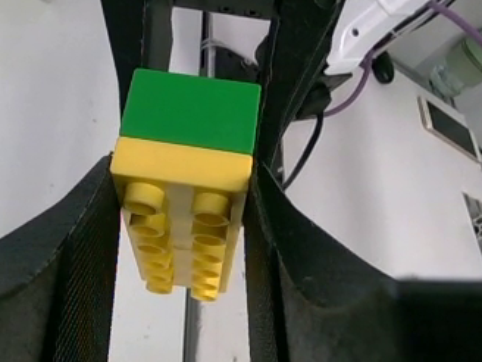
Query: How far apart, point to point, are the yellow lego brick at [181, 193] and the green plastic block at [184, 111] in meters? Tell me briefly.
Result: 0.019 metres or so.
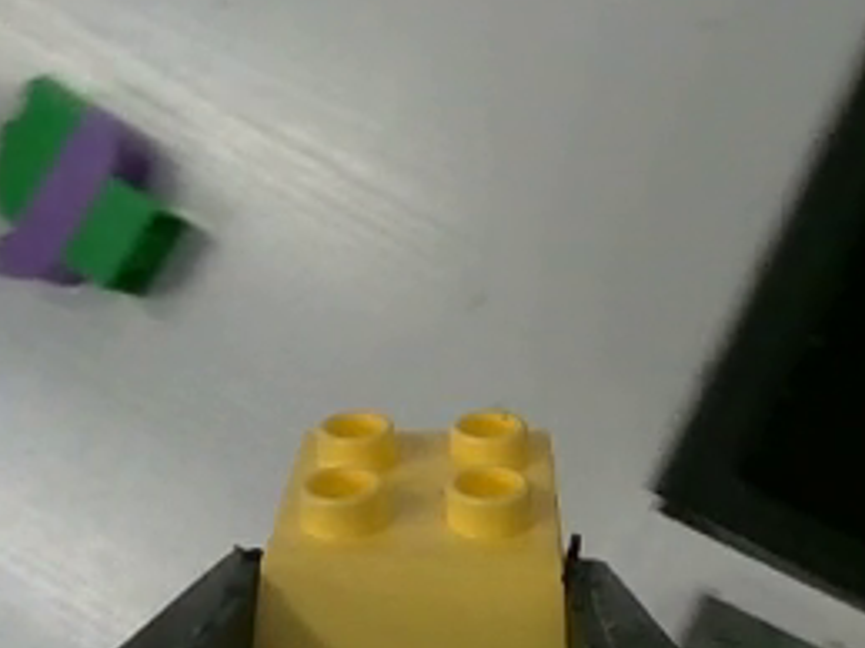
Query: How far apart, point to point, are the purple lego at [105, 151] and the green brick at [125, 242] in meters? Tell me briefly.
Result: 0.030 metres or so.
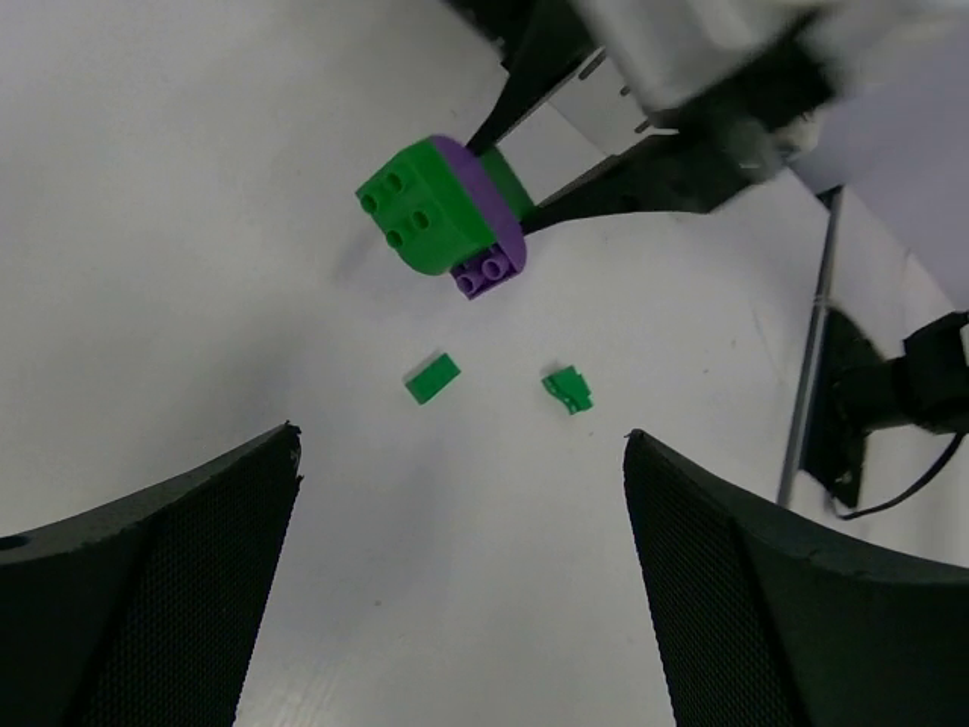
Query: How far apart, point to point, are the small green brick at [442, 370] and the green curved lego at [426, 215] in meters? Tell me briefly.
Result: 0.152 metres or so.
